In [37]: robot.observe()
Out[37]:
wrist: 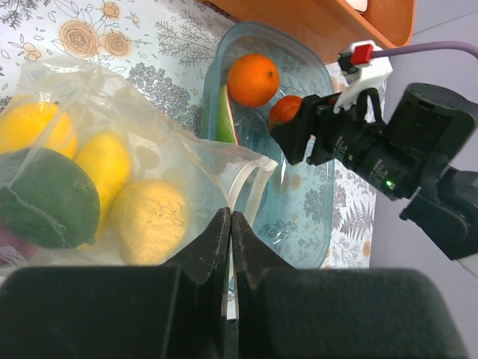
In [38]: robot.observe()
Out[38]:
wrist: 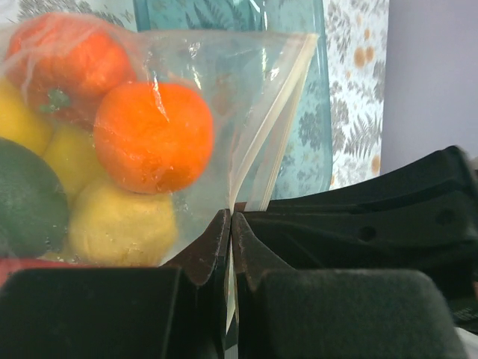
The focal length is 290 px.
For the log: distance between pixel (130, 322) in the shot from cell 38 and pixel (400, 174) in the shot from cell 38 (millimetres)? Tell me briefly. Best guess: 156mm.
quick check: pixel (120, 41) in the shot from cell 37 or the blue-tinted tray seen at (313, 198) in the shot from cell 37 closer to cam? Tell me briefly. Looks like pixel (120, 41) in the shot from cell 37.
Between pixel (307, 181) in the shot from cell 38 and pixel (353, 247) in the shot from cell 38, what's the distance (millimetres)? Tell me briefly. I get 383mm.
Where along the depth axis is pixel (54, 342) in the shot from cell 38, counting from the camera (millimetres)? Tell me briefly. About 29mm from the camera.
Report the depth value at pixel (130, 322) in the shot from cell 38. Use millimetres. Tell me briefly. 30mm or so.
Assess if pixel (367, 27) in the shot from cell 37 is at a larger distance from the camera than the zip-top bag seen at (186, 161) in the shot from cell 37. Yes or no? Yes.
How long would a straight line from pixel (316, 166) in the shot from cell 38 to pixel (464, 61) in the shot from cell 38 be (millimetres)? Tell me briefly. 375mm or so.
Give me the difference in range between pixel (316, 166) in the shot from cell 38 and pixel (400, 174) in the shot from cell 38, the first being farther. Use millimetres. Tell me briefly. 383mm, approximately.
